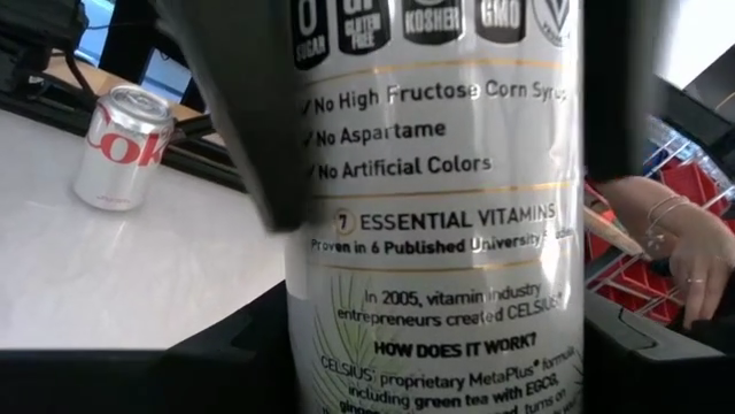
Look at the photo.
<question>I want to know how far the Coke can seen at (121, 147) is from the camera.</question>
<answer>Approximately 34.3 centimeters.</answer>
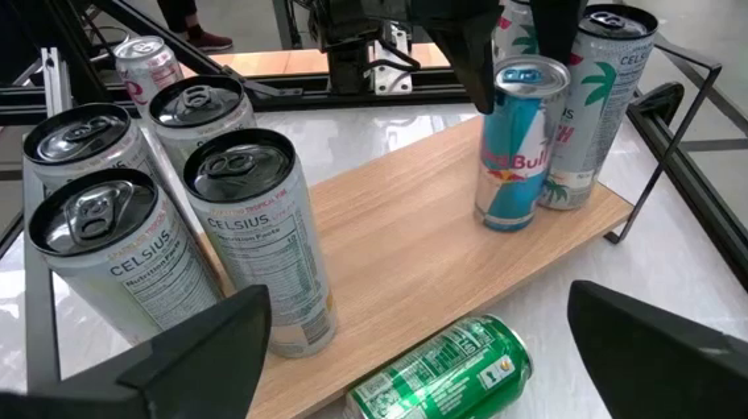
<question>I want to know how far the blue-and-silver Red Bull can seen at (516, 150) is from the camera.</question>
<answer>Approximately 29.6 centimeters.</answer>
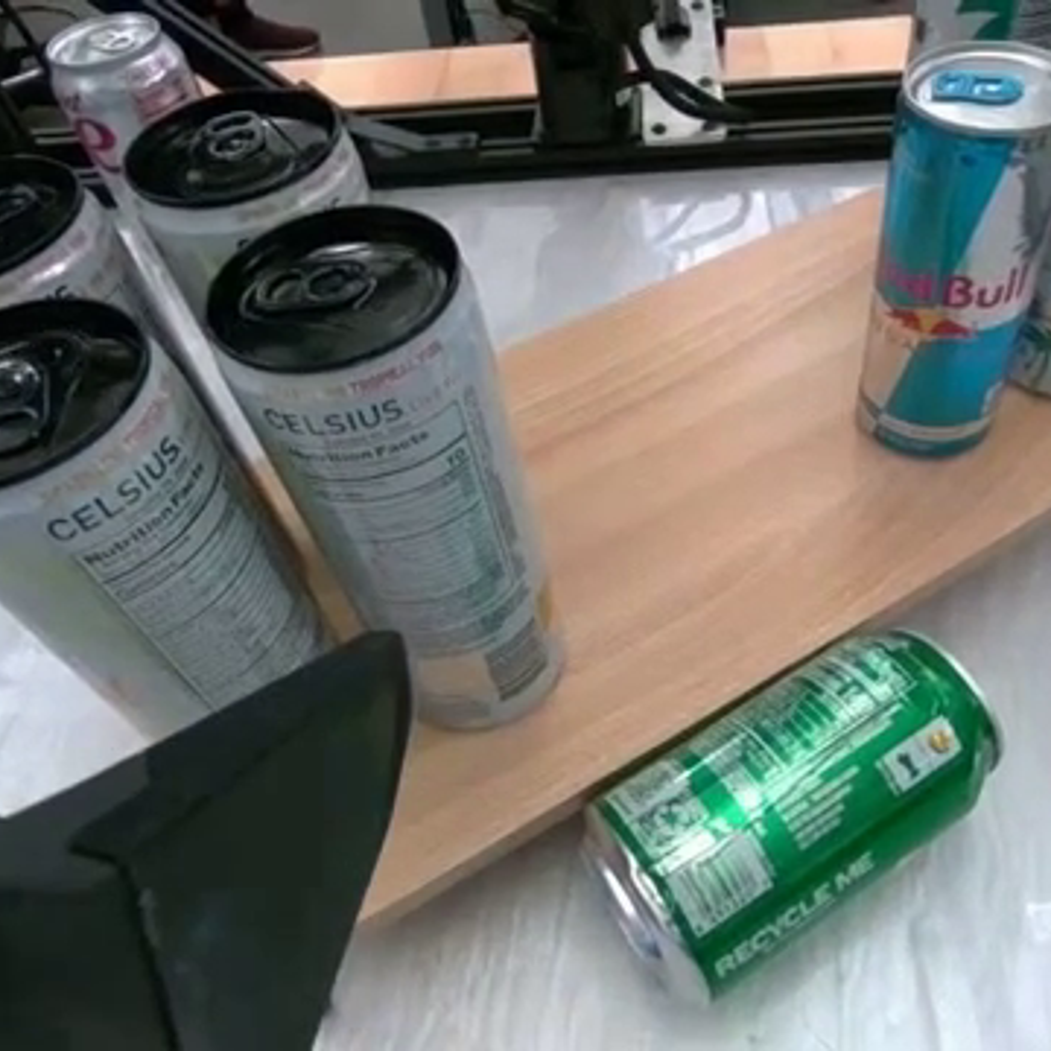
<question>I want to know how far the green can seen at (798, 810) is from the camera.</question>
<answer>Approximately 25.8 centimeters.</answer>
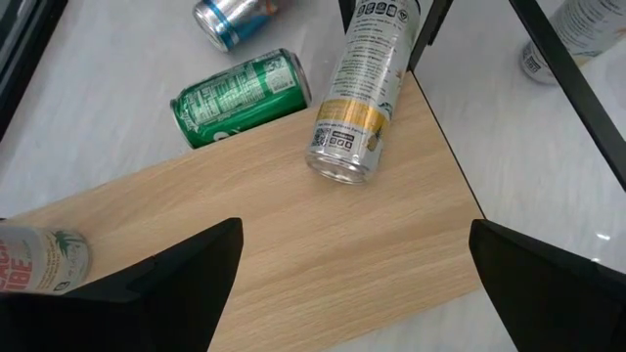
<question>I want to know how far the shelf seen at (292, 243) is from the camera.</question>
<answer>Approximately 26.5 centimeters.</answer>
